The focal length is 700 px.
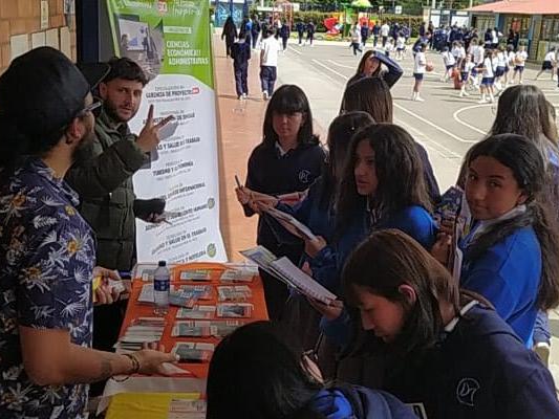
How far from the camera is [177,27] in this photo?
465 cm

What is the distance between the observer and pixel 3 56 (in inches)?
123

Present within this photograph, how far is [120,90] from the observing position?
3498 millimetres

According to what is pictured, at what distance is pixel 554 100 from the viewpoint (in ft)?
68.5

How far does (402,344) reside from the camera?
1768mm

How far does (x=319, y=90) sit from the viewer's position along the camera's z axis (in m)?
19.5

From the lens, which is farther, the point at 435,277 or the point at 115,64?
the point at 115,64

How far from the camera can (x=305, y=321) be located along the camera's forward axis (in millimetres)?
3582

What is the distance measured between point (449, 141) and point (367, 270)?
11.7 m

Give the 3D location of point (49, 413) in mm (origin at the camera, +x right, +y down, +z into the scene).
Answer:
(-606, 538, 1850)

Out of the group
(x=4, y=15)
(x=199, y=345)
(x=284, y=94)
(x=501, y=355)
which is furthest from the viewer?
(x=284, y=94)

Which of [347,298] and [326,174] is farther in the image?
[326,174]

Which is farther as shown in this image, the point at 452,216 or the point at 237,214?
the point at 237,214

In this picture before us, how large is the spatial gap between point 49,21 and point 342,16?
51.5m

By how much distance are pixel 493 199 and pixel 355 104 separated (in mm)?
1866

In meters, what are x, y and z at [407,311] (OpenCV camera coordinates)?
(0.32, 0.25, 1.73)

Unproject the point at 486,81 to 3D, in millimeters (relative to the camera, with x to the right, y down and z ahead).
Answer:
(5783, -3596, 19451)

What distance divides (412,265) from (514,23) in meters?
40.5

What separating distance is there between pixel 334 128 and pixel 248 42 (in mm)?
14843

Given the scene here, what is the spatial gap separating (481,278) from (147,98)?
112 inches

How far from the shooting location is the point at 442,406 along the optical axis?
70.9 inches

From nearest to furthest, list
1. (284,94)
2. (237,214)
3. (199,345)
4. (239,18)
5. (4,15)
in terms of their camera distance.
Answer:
(199,345)
(4,15)
(284,94)
(237,214)
(239,18)

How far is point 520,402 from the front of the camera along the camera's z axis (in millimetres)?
1672
